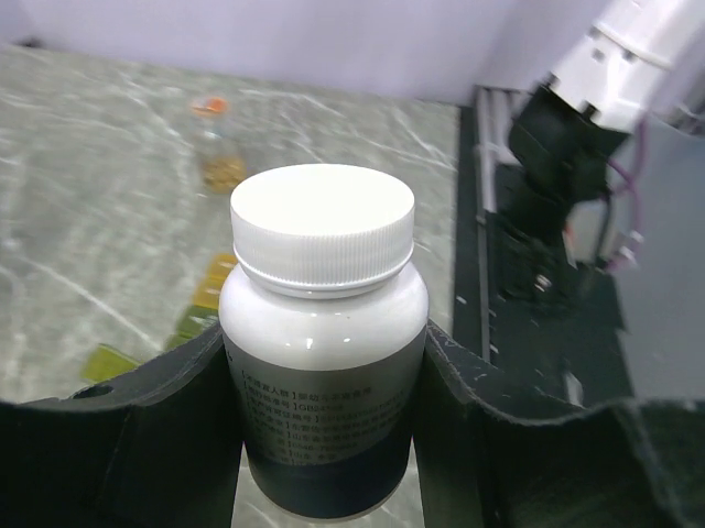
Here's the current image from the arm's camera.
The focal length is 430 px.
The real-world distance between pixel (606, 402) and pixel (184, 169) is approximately 482 millimeters.
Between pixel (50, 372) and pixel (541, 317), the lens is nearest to pixel (50, 372).
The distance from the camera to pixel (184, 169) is 500 millimeters.
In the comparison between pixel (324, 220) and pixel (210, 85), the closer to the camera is pixel (324, 220).
